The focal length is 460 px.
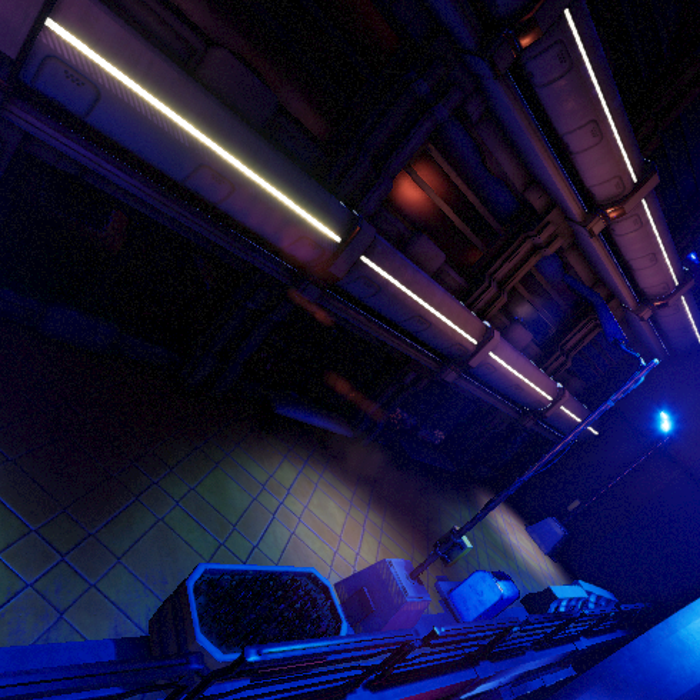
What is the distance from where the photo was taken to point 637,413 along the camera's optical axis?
1737cm

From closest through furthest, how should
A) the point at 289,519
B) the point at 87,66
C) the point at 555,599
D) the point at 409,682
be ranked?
the point at 87,66 → the point at 409,682 → the point at 289,519 → the point at 555,599

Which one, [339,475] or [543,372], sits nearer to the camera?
[339,475]

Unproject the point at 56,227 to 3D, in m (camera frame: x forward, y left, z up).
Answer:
(6.81, 4.52, 1.88)

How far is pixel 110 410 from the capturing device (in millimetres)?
7102

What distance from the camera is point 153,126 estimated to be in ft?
17.9

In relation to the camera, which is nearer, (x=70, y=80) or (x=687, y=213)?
(x=70, y=80)

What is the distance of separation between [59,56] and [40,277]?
3.67 meters

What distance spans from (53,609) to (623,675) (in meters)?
12.8

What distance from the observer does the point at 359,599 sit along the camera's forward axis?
23.7 ft

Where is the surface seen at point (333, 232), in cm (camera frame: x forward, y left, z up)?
(749, 28, 194)

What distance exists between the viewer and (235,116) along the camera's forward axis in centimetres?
603

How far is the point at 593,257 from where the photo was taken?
12.1 m

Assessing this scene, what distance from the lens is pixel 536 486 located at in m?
18.7

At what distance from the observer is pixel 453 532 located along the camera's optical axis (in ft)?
23.8

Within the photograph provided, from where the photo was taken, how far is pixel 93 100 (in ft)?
16.7

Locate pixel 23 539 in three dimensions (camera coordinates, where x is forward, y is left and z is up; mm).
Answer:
(4749, 3492, -2019)

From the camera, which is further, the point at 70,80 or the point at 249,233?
the point at 249,233

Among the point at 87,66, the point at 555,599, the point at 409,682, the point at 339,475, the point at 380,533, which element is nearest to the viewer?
the point at 87,66

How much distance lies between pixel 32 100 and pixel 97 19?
1.26 metres

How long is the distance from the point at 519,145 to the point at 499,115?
2.82 feet

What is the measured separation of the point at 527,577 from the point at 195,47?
15.1m

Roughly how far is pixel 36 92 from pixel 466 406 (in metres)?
13.4
